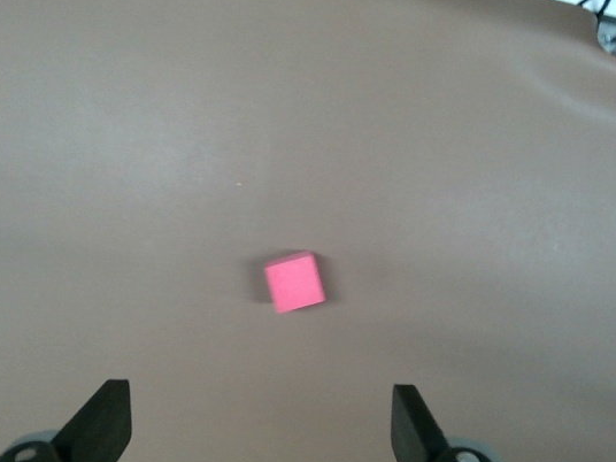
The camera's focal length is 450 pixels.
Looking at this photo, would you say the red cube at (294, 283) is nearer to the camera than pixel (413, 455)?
No
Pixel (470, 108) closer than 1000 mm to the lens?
Yes
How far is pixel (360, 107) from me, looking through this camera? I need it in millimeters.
595 mm
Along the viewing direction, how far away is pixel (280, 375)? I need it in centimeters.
61 cm
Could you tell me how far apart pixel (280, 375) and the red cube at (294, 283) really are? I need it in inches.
6 in
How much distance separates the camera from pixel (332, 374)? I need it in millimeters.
613 mm
